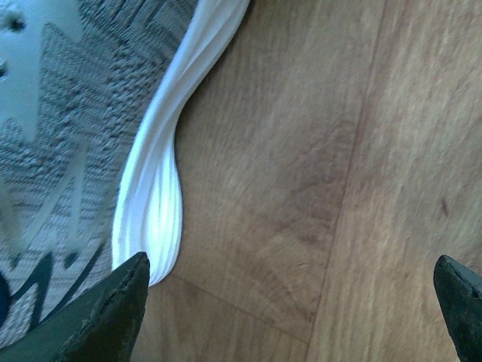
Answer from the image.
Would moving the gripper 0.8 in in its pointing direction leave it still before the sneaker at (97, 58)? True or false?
true
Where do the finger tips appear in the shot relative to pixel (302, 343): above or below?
above
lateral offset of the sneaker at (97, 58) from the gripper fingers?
left by 60 mm
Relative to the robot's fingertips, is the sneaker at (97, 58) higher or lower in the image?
higher
